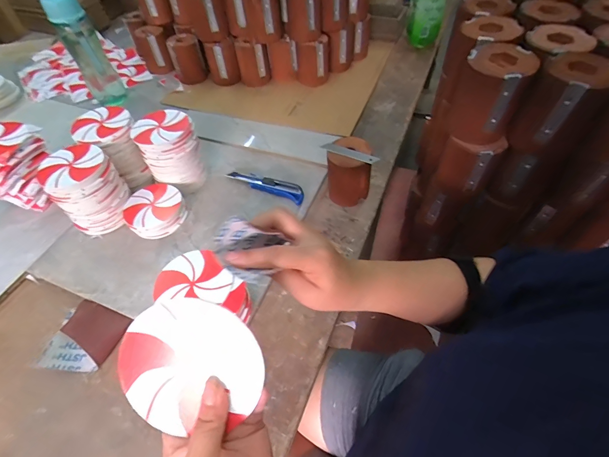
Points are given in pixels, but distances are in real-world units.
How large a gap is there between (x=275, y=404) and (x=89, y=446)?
0.776 feet

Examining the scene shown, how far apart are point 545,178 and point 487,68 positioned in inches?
7.58

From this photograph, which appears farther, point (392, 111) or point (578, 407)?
point (392, 111)

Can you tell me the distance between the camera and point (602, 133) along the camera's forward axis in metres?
0.392

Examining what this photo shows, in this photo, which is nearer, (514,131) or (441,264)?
(441,264)

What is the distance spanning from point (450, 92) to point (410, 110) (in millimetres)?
274

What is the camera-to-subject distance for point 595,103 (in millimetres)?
364

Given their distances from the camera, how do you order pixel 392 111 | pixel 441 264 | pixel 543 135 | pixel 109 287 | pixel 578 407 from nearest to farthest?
pixel 578 407 < pixel 441 264 < pixel 543 135 < pixel 109 287 < pixel 392 111

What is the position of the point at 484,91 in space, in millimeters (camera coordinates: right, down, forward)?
(228, -173, 408)

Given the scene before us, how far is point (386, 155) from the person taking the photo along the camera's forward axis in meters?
0.709

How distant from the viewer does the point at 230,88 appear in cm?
86.9

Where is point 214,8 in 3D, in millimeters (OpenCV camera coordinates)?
(-212, -515, 757)

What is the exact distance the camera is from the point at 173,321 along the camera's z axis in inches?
8.73

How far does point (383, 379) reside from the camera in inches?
19.06

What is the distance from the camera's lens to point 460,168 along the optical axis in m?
0.477

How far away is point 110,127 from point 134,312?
330mm

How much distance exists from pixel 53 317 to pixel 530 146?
2.443ft

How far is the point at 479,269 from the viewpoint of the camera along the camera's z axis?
0.339 metres

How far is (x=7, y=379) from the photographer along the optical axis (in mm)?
453

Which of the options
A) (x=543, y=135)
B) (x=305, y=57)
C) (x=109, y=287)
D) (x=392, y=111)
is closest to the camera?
(x=543, y=135)

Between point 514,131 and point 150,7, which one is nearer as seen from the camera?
point 514,131

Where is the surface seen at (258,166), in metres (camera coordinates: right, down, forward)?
(-0.094, -0.127, 0.662)

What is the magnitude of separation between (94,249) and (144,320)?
426 mm
